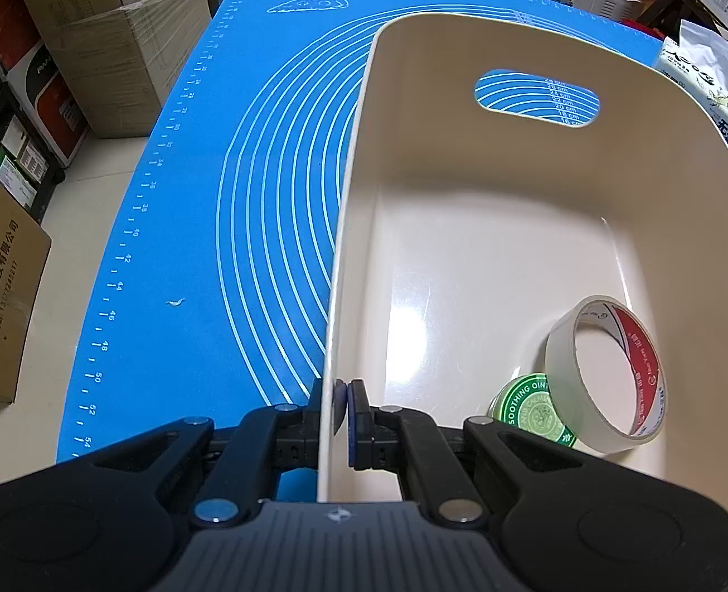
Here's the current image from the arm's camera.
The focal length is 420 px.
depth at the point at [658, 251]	22.2 cm
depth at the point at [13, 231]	60.6 cm
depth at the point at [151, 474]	6.2 cm
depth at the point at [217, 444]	8.4 cm
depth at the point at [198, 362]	21.4 cm
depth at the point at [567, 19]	39.8 cm
